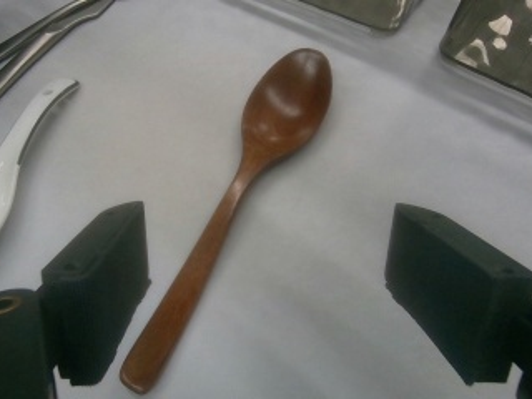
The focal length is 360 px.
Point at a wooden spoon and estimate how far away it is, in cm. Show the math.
Pixel: (248, 157)
Endpoints: (123, 362), (321, 53)
Size in the image = √((321 − 123)² + (362 − 53)²) = 367 px
Real size ≈ 17.4 cm
Depth = focal length × real size ÷ size in the image = 360 × 17.4 ÷ 367 = 17.1 cm
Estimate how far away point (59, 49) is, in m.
0.245
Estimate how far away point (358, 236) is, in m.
0.165
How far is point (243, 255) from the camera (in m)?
0.168
